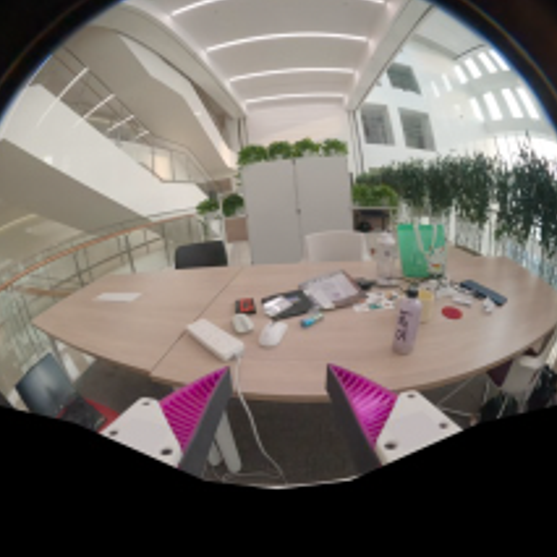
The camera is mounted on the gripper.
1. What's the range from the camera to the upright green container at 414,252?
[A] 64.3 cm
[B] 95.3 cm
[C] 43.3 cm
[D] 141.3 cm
[B] 95.3 cm
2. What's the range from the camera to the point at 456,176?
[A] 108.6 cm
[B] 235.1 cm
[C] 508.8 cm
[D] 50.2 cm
[B] 235.1 cm
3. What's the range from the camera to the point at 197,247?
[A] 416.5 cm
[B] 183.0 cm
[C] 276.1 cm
[B] 183.0 cm
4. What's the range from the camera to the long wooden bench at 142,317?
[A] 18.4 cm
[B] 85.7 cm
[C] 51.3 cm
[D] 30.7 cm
[B] 85.7 cm
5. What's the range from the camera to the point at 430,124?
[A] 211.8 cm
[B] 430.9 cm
[B] 430.9 cm
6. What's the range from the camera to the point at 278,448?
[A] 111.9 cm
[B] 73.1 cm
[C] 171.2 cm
[A] 111.9 cm
